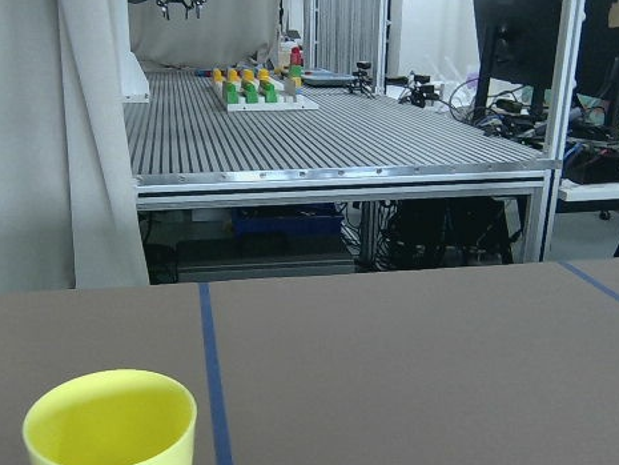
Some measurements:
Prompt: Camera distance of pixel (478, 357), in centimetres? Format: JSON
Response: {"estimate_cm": 52.0}

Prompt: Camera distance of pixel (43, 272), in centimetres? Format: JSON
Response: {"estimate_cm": 90.1}

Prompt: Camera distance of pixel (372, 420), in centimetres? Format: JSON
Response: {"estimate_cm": 42.6}

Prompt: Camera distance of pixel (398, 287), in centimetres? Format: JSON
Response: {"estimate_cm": 66.4}

